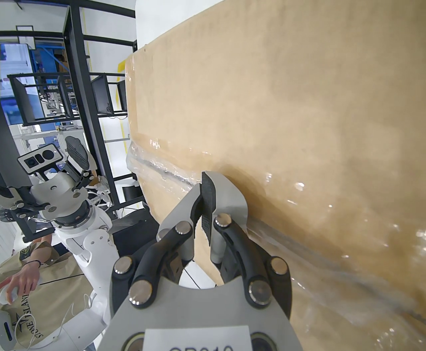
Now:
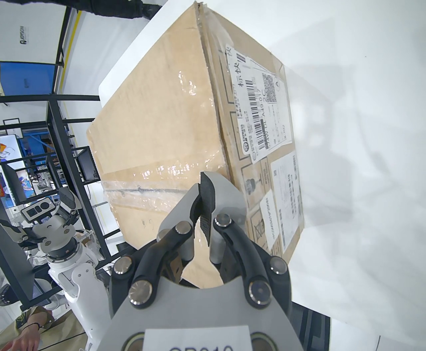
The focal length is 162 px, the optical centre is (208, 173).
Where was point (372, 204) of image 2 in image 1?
out of view
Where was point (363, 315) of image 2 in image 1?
out of view
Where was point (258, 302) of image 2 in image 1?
on the gripper
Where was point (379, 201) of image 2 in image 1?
out of view
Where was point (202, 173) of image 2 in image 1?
moved
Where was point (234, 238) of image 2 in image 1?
on the gripper
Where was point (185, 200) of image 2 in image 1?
moved
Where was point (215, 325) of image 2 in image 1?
on the gripper
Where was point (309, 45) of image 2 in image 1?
out of view
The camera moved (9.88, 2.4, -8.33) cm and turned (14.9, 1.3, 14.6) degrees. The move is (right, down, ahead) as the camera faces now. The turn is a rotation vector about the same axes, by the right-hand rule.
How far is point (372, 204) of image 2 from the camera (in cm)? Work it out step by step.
In image 1: out of view, so can't triangulate
Depth ≈ 18.1 cm
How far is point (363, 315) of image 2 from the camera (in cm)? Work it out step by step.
In image 1: out of view, so can't triangulate
Depth ≈ 21.8 cm
